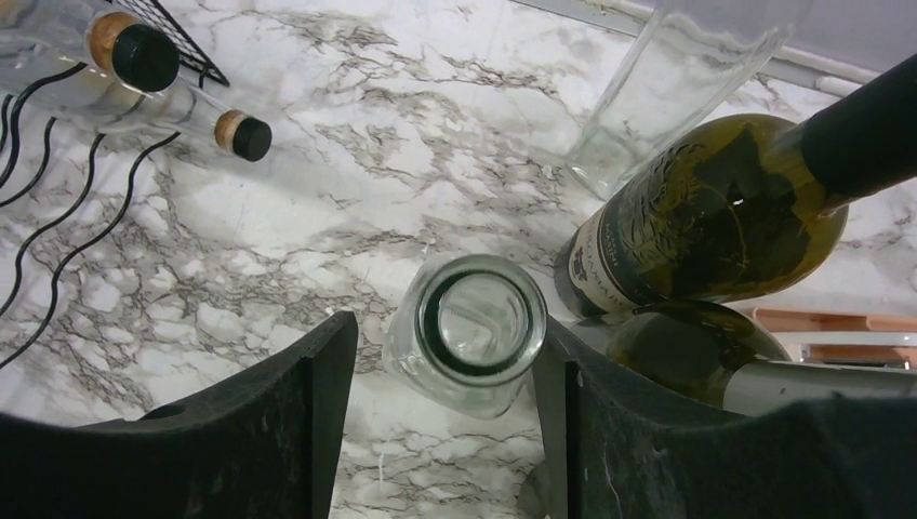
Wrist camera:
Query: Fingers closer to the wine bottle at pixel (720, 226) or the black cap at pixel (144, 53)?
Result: the wine bottle
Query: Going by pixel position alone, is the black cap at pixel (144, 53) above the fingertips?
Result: yes
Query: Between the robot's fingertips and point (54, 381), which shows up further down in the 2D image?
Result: point (54, 381)
